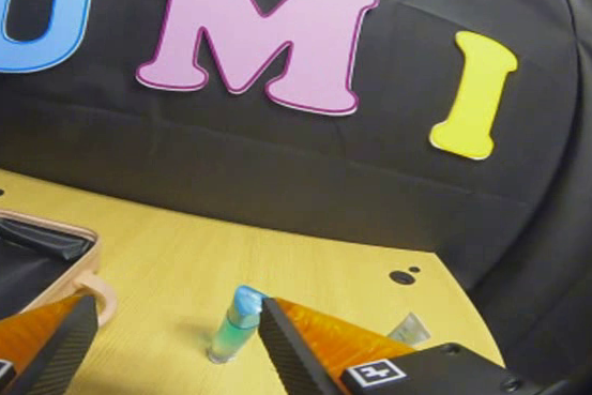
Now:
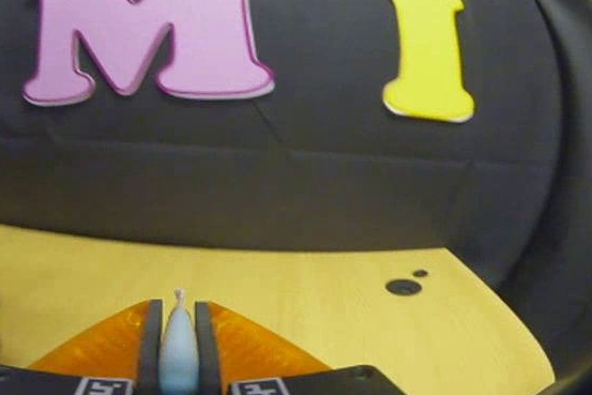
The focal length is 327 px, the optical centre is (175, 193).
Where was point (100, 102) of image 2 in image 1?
[207, 95]
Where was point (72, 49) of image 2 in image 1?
[194, 44]
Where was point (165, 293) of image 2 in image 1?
[238, 261]
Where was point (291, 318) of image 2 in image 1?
[329, 290]
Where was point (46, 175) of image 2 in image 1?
[133, 144]
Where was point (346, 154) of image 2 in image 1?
[385, 172]
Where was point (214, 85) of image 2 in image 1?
[311, 100]
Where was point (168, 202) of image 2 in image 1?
[240, 184]
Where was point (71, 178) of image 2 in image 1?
[158, 151]
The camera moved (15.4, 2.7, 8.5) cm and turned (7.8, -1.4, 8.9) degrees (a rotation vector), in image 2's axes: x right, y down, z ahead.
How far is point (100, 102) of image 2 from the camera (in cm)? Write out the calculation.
Same point in image 1: (207, 95)
Lens distortion: too large to triangulate
Depth by eye ≈ 45.3 cm
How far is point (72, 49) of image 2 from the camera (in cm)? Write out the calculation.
Same point in image 1: (194, 44)
Lens distortion: too large to triangulate
Depth by eye ≈ 41.0 cm
